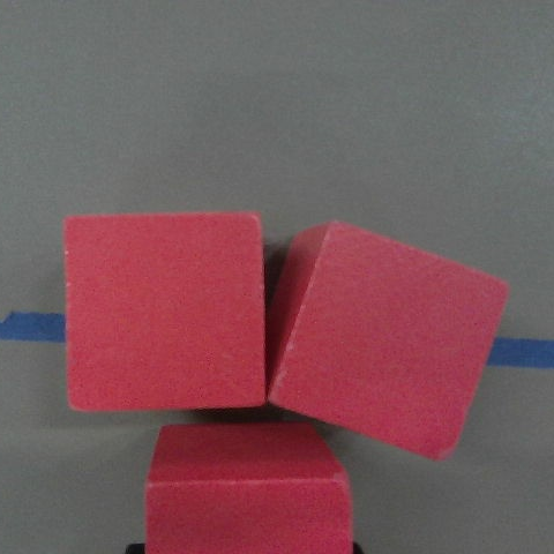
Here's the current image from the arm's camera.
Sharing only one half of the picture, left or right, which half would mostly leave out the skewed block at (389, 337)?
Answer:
left
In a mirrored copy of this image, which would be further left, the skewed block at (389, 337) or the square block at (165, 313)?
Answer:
the skewed block
